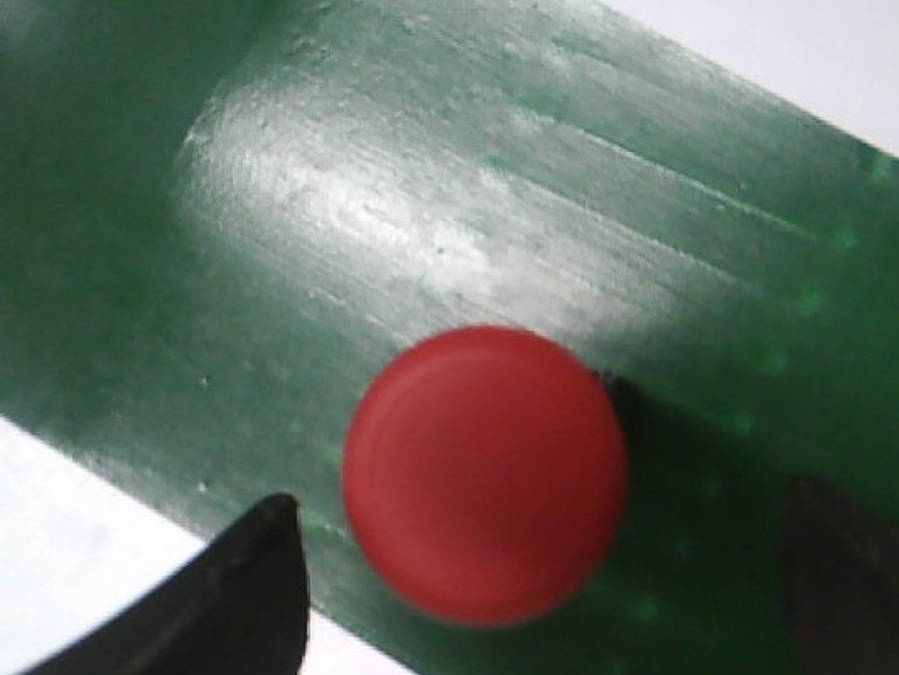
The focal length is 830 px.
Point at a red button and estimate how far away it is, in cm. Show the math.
Pixel: (484, 469)
Opposite edges: (484, 328), (484, 625)
Size in the image = 625 - 328 = 297 px
Physical size ≈ 3.9 cm
Depth = focal length * physical size / size in the image = 830 * 3.9 / 297 = 10.9 cm
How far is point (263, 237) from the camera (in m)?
0.189
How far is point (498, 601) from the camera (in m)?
0.107
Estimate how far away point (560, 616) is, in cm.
17.9
